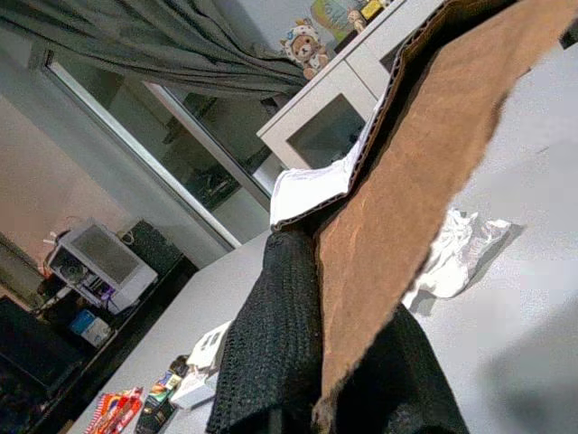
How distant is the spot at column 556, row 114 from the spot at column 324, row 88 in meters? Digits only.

0.704

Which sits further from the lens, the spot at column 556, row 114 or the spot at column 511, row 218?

spot at column 556, row 114

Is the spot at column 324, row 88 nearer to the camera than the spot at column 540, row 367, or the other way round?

spot at column 540, row 367

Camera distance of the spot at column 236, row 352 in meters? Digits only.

0.063

